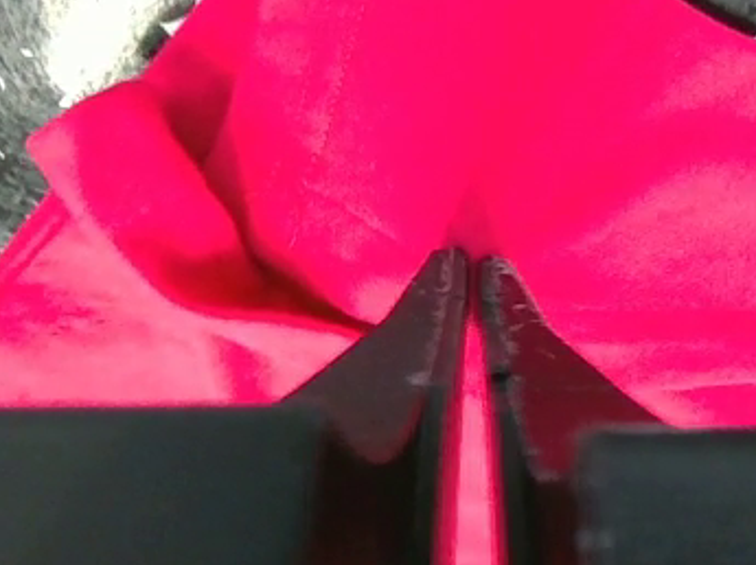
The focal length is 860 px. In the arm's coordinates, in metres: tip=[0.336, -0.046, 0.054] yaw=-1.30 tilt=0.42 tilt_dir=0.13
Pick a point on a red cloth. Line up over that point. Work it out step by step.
Red cloth: at (417, 68)
Spot straight below the gripper: (464, 171)
Gap right in the picture ≈ -0.009 m
Gap up in the picture ≈ 0.027 m
Picture right, in the arm's axes = (cos(yaw), sin(yaw)) = (cos(-1.30), sin(-1.30)) = (0.267, -0.964)
Picture up, in the arm's axes = (-sin(yaw), cos(yaw)) = (0.964, 0.267)
Move = gap right · picture right + gap up · picture up = -0.009 · (0.267, -0.964) + 0.027 · (0.964, 0.267) = (0.024, 0.016) m
Goal = tip + move = (0.336, -0.046) + (0.024, 0.016) = (0.360, -0.030) m
Length of the move = √(0.024² + 0.016²) = 0.029 m
Lined up before moving (within 0.02 m)? 0.029 ≥ 0.02, so no
